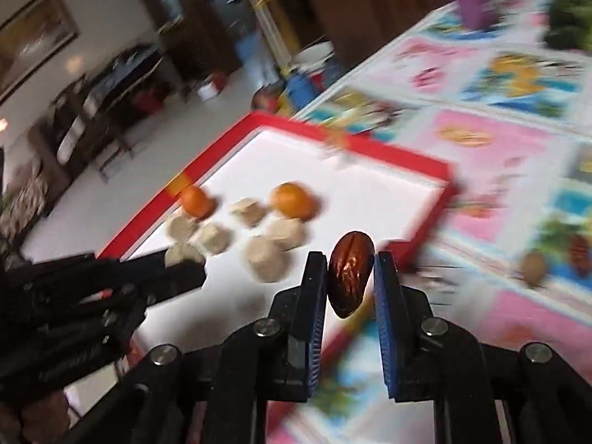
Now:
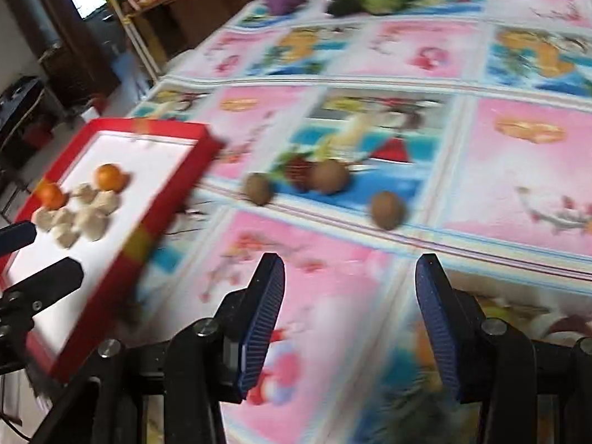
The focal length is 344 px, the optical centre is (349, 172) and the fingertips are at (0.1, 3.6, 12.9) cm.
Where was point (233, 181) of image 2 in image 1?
[487, 245]
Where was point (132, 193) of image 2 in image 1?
[323, 226]
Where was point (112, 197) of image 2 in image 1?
[297, 228]
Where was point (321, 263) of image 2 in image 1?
out of view
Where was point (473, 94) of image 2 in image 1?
out of view
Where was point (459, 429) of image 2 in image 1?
out of view
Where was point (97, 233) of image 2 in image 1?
[273, 272]
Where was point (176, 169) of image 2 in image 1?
[424, 218]
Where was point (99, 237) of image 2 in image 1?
[276, 278]
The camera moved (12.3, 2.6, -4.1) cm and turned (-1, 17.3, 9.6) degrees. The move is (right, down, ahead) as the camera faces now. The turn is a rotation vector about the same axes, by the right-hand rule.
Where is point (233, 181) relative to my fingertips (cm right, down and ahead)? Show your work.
In image 1: (487, 245)
Lens distortion: too large to triangulate
Estimated depth: about 26.5 cm
Right of the camera: about -9.3 cm
Down from the camera: about 0.8 cm
From the fingertips = (right, down, depth) - fingertips = (-9.3, 0.8, 26.5) - (0.1, 3.6, 12.9) = (-9.4, -2.8, 13.6) cm
Between the fingers? no
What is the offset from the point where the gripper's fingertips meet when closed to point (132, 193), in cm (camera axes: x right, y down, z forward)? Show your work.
In image 1: (323, 226)
Lens distortion: too large to triangulate
Estimated depth: about 28.4 cm
Right of the camera: about -21.0 cm
Down from the camera: about 2.0 cm
From the fingertips = (right, down, depth) - fingertips = (-21.0, 2.0, 28.4) - (0.1, 3.6, 12.9) = (-21.1, -1.6, 15.5) cm
Between the fingers? no
